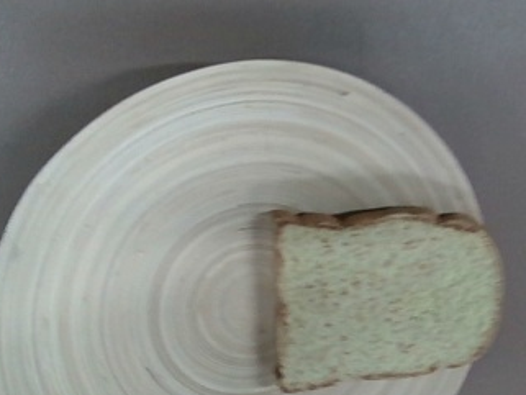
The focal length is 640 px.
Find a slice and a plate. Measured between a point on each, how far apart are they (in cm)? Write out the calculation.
Slice: at (390, 290), depth ≈ 39.6 cm
Plate: at (128, 308), depth ≈ 36.7 cm
Difference in the image plane ≈ 15.5 cm
Depth difference = 39.6 − 36.7 = 2.9 cm
Distance = √(difference in the image plane² + depth difference²) = √(15.5² + 2.9²) = 15.8 cm
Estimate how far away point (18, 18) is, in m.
0.324
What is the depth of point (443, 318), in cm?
40.4
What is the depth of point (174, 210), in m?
0.360
